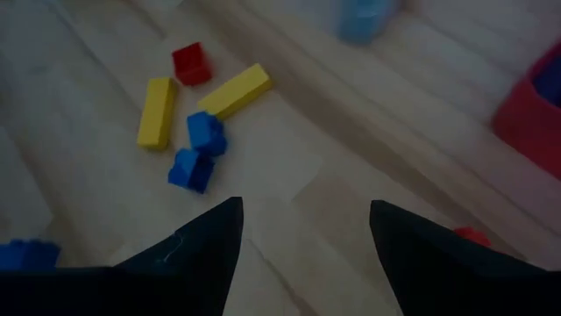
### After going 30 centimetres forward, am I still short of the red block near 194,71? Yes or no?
No

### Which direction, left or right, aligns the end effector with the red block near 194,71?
Left

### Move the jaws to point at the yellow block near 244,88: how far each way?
Left: 4.8 centimetres, up: 2.3 centimetres

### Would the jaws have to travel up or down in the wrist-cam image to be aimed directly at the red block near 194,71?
Up

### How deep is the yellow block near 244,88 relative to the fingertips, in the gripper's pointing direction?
18.2 centimetres

